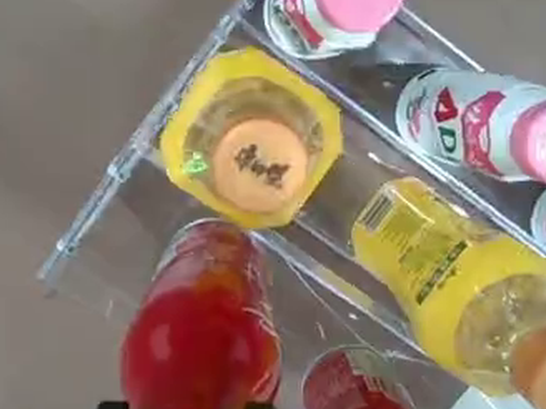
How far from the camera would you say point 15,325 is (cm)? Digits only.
51.9
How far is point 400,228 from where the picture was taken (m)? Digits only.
0.356
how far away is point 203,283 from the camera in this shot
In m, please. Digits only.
0.207
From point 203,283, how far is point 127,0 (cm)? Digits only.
33.0
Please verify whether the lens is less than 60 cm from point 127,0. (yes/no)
yes
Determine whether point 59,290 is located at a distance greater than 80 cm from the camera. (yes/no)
no
